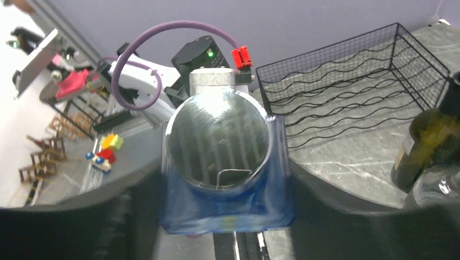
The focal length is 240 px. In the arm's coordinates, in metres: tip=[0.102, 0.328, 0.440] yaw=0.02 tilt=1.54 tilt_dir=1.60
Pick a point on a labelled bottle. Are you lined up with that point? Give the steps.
Labelled bottle: pixel (430, 148)
Going straight down, the gripper lands at: (225, 158)
Gap right in the image ≈ 0.236 m
Gap up in the image ≈ 0.120 m
Image right, in the arm's axes = (cos(yaw), sin(yaw)) = (cos(0.02), sin(0.02)) = (1.000, 0.020)
Image up, in the arm's axes = (-sin(yaw), cos(yaw)) = (-0.020, 1.000)
Move = gap right × image right + gap up × image up = 0.236 × (1.000, 0.020) + 0.120 × (-0.020, 1.000) = (0.234, 0.125) m
New position = tip + move = (0.102, 0.328) + (0.234, 0.125) = (0.336, 0.453) m
Length of the move = √(0.234² + 0.125²) = 0.265 m
Lined up (within 0.02 m)? 0.265 ≥ 0.02, so no
